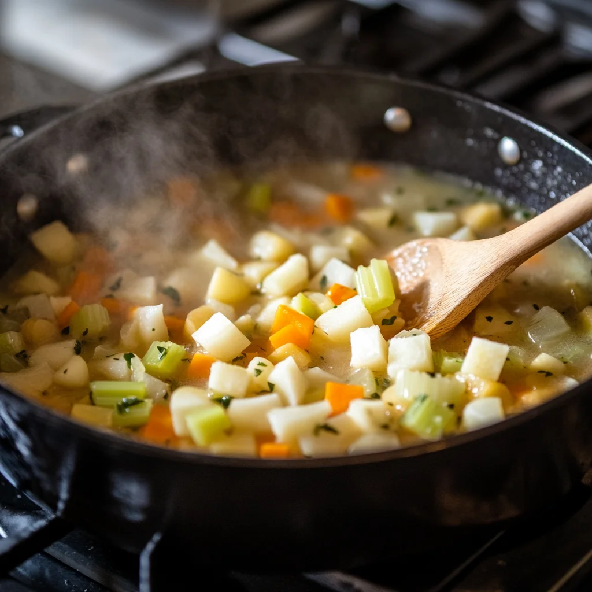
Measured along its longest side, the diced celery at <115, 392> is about 0.7in.
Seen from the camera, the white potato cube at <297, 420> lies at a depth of 14.8in.
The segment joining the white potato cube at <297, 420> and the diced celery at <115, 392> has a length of 2.8in.
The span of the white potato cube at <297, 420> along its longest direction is 0.8in.
